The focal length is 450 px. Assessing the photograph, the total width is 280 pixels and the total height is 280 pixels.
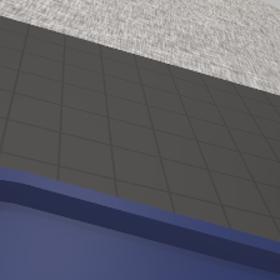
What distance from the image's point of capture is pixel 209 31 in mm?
502

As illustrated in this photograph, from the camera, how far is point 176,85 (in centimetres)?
34.9

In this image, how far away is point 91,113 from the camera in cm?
26.9

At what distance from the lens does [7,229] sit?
0.167 meters

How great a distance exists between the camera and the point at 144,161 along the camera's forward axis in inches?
9.74

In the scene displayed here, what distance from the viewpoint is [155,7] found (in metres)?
0.507

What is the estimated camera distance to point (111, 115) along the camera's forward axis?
0.904 ft

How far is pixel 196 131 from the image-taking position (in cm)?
29.9
